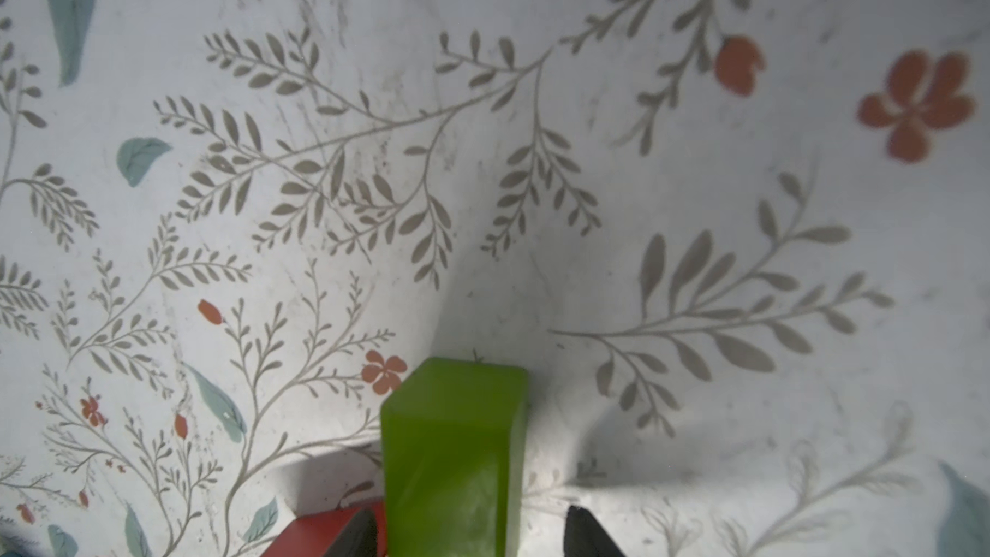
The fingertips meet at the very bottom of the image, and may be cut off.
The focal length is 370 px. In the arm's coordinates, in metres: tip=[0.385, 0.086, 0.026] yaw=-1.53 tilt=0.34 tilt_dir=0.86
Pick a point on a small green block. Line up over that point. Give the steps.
Small green block: at (451, 498)
Going straight down, the gripper lands at: (478, 530)
Error right in the image ≈ -0.003 m
Error up in the image ≈ 0.018 m
Image right, in the arm's axes = (cos(yaw), sin(yaw)) = (cos(-1.53), sin(-1.53)) = (0.041, -0.999)
Image up, in the arm's axes = (-sin(yaw), cos(yaw)) = (0.999, 0.041)
Move = error right × image right + error up × image up = -0.003 × (0.041, -0.999) + 0.018 × (0.999, 0.041) = (0.018, 0.004) m
Goal = tip + move = (0.385, 0.086) + (0.018, 0.004) = (0.403, 0.090) m
Distance to move = √(0.018² + 0.004²) = 0.018 m
Lined up already (within 0.02 m)? 0.018 < 0.02, so yes
